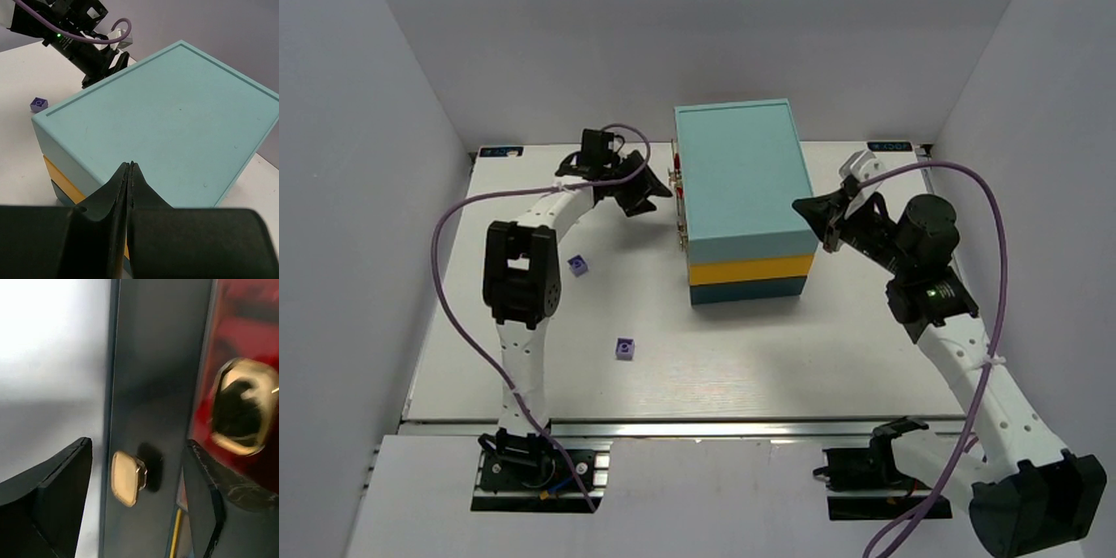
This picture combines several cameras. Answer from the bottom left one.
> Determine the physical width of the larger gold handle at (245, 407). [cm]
3.0
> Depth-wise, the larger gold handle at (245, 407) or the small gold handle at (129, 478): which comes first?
larger gold handle
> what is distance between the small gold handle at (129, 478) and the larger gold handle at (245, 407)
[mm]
104
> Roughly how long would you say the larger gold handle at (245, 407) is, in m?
0.044
